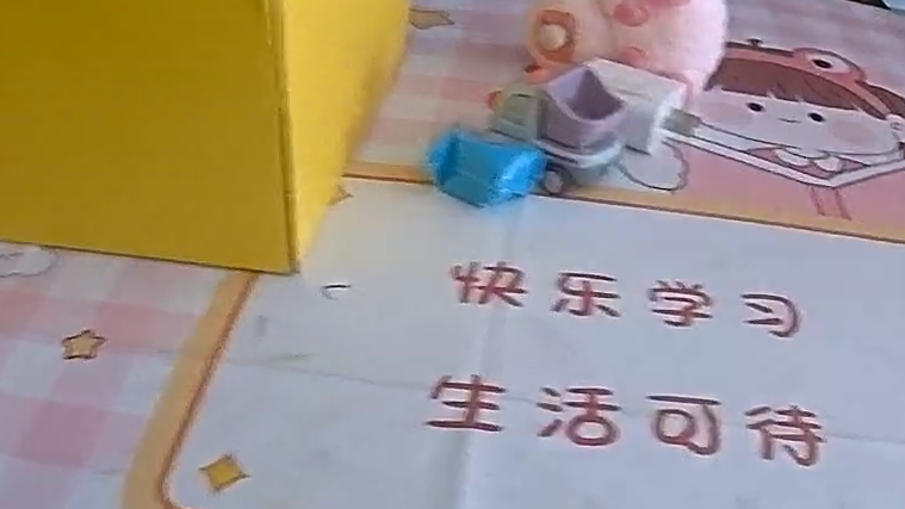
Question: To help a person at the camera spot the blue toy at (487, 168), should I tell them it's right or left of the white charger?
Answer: Left.

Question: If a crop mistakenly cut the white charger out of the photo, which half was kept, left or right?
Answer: Left.

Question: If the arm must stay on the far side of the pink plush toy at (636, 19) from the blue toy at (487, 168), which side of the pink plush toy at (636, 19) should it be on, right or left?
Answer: Right.

